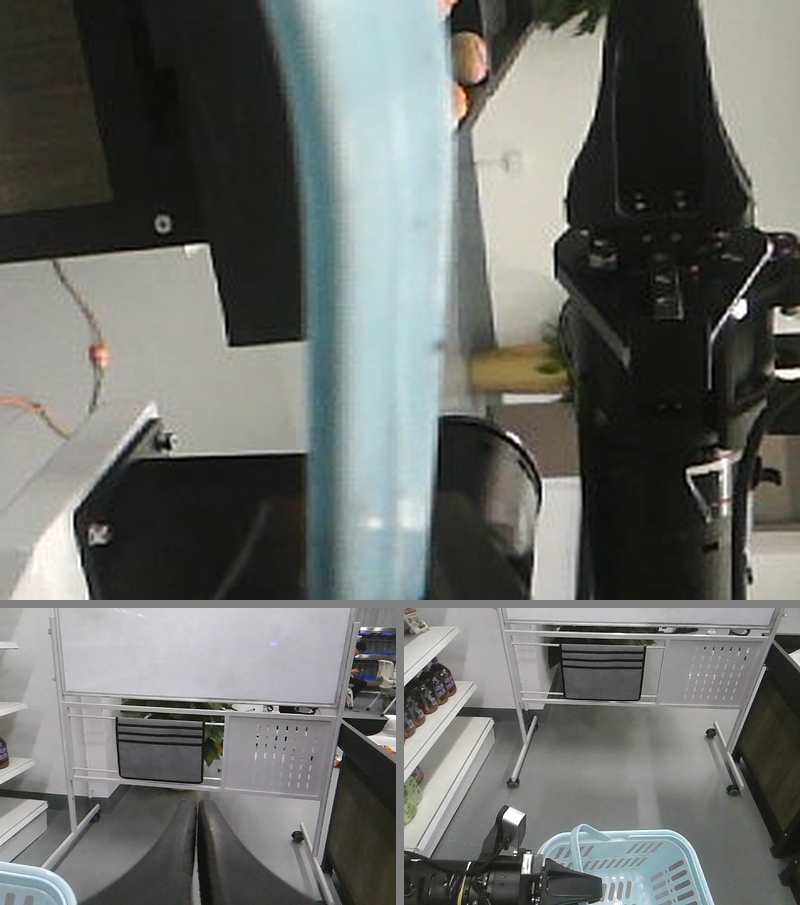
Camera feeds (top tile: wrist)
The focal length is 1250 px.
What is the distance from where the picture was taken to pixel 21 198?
97.8cm

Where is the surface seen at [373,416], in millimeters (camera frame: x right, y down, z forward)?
(-2, 8, 86)

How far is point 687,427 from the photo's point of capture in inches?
15.49

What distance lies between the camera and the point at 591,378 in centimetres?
39.6

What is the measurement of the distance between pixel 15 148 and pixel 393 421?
36.85 inches

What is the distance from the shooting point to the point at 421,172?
3.31 inches

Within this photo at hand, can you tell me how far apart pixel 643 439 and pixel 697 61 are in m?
0.119

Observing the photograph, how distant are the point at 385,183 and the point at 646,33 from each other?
0.984ft

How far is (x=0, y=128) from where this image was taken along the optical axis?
96.3cm

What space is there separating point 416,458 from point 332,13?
0.105 ft

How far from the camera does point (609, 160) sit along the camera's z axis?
38.1 centimetres

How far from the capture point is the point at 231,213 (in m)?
0.921

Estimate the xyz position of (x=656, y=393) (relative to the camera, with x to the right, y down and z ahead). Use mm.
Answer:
(78, 28, 382)

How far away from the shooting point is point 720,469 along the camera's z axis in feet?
1.312

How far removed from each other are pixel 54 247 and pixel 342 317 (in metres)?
0.934

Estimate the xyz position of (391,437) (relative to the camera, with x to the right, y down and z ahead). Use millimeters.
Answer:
(-1, 10, 87)

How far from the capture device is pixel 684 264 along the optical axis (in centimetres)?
37.9

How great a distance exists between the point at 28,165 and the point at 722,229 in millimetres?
708
